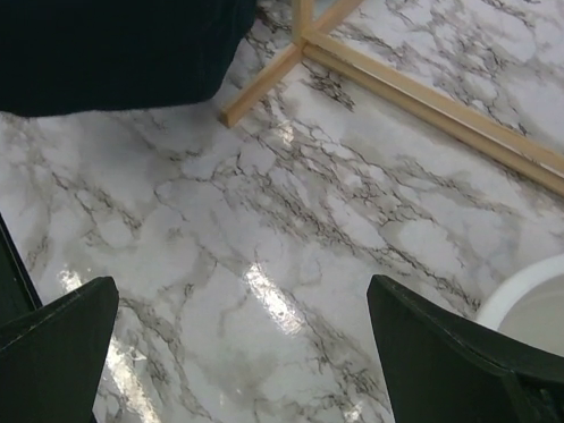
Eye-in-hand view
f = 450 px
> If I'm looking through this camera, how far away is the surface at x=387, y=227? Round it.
It's 44 centimeters away.
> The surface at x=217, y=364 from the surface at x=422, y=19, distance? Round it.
It's about 47 centimeters.
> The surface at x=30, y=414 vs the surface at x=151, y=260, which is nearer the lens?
The surface at x=30, y=414, by the look of it.
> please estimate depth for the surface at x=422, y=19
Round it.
The depth is 56 centimeters.
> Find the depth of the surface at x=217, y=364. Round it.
Roughly 38 centimeters from the viewpoint.
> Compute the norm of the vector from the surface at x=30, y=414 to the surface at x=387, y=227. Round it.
I get 38 centimeters.
